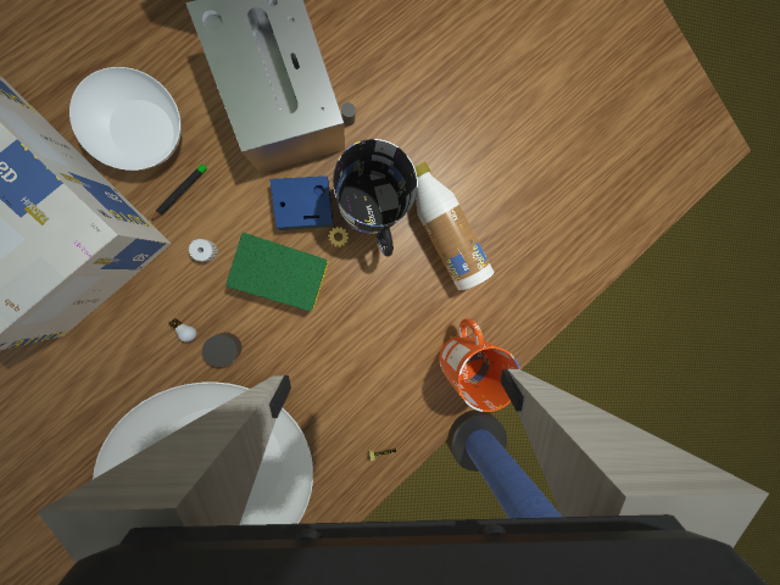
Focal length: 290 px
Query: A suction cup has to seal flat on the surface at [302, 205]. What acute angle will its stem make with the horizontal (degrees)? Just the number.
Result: 90
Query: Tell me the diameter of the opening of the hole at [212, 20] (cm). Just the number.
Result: 2
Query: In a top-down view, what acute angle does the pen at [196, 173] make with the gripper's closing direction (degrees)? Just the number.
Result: 45
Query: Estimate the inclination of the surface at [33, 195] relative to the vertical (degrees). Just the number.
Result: 90
